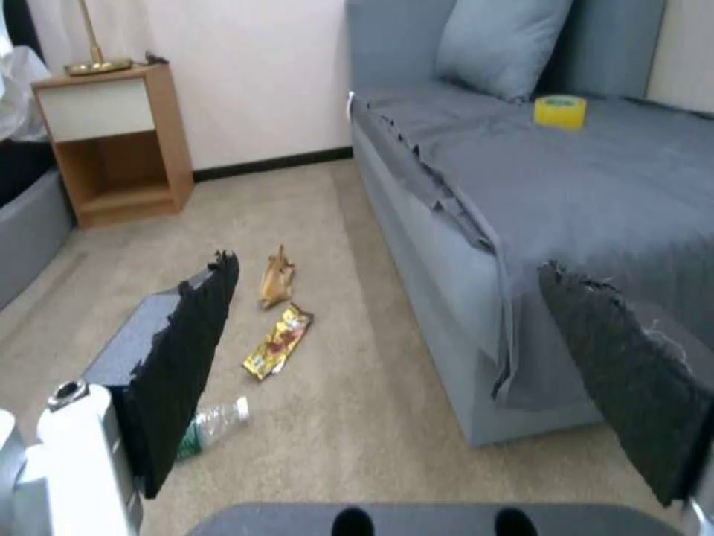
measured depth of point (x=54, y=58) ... 5.1 ft
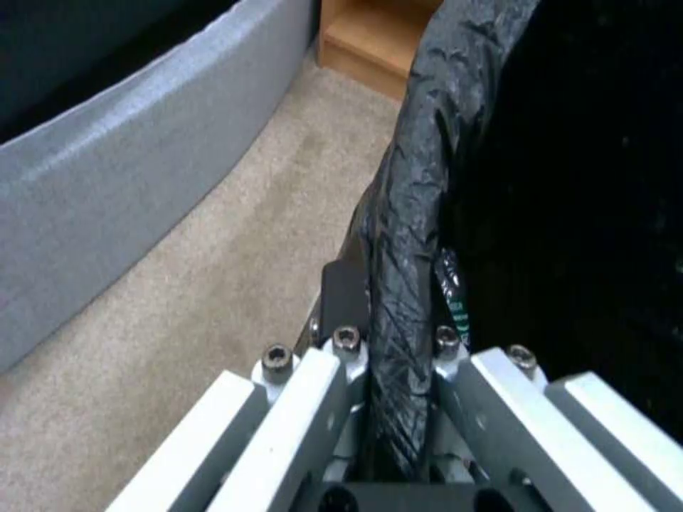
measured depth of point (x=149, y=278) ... 1.7 ft
